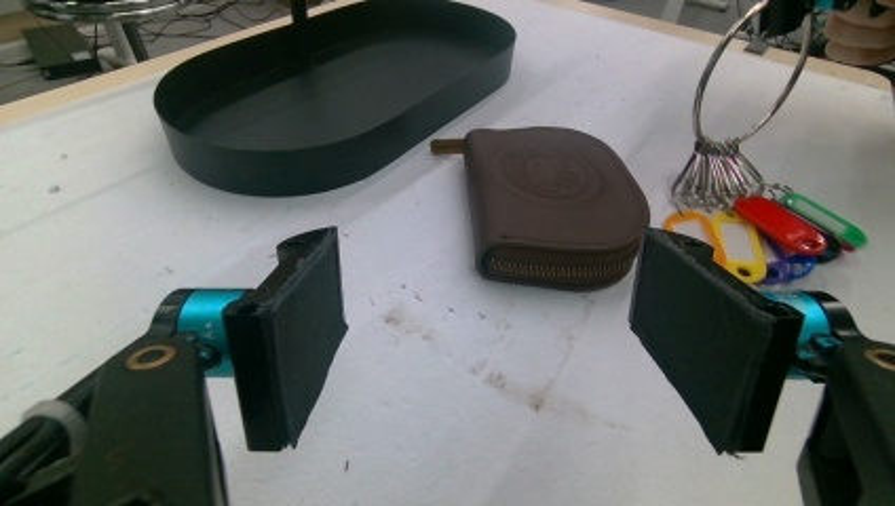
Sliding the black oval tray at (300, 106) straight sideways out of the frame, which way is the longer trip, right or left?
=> right
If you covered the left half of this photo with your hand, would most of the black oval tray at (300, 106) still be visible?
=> no
